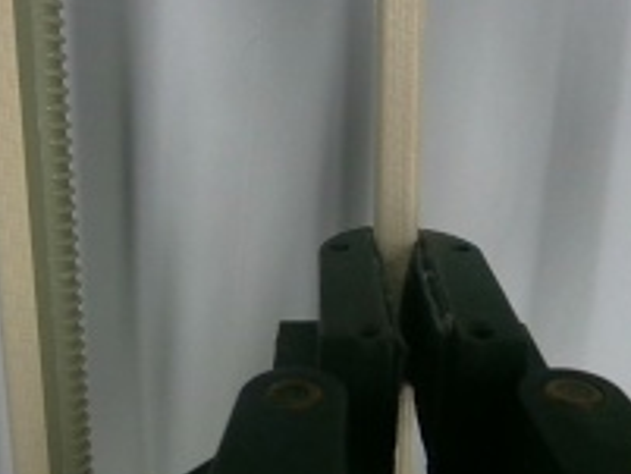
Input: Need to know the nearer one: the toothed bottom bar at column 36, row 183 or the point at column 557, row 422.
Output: point at column 557, row 422
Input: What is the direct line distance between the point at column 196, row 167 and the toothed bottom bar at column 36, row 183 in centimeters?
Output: 5.9
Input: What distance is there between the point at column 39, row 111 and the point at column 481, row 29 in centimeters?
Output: 11.4
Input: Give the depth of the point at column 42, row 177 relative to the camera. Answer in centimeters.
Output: 9.5
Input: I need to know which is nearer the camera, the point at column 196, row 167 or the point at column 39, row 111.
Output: point at column 39, row 111
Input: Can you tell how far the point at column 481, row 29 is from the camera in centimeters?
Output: 16.9
